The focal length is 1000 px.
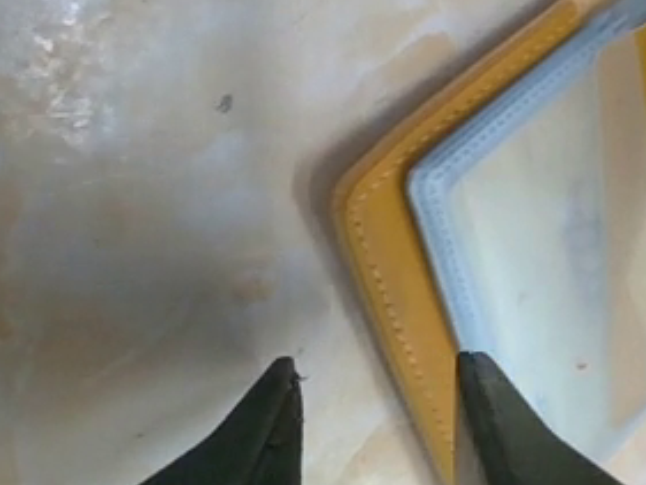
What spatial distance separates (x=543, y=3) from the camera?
169 mm

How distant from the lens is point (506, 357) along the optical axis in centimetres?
17.6

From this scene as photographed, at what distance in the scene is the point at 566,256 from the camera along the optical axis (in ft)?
0.582

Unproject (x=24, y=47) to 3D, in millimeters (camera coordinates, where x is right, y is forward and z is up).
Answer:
(-35, 118, 23)

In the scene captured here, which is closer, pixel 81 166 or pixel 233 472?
pixel 233 472

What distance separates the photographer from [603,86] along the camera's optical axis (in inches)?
6.70

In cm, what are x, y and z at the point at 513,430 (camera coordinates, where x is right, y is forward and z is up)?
(2.1, 10.9, -2.1)

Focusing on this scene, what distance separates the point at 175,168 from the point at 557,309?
0.265ft

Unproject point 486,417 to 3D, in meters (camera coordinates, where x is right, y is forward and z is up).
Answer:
(0.019, 0.115, -0.020)

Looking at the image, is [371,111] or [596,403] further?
[596,403]

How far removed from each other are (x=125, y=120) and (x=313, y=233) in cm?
3.7

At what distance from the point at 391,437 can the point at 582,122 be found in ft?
0.216

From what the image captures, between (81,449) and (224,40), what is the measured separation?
2.35 inches

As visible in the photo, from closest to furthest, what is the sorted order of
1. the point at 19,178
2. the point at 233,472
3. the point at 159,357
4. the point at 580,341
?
the point at 233,472 < the point at 19,178 < the point at 159,357 < the point at 580,341

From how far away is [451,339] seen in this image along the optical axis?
16.8cm

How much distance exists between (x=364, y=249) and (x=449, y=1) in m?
0.042

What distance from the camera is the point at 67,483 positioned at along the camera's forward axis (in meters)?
0.141

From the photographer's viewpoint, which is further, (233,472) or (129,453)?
(129,453)

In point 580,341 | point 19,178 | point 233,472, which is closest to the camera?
point 233,472

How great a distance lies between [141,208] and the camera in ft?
0.440

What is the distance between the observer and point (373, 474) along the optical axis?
18.1cm

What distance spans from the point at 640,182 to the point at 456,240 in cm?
4.9

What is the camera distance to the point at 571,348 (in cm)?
18.8
